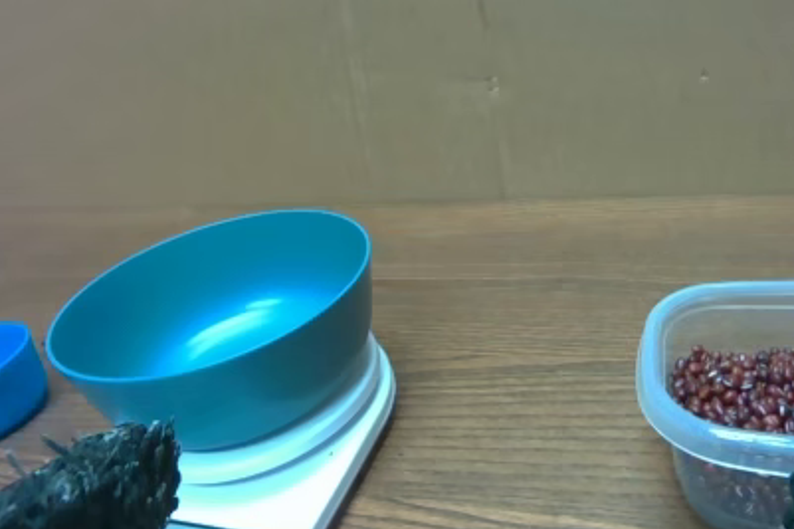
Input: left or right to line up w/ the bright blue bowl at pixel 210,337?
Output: left
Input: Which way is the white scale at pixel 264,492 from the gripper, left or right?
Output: left
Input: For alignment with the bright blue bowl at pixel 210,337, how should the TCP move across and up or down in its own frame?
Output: left: 7.1 inches, down: 6.4 inches
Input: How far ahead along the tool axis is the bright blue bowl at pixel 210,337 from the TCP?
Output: approx. 10.5 inches
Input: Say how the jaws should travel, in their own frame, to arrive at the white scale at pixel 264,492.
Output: left: 4.4 inches, down: 7.0 inches, forward: 6.1 inches
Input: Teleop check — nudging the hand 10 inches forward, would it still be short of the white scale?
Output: no
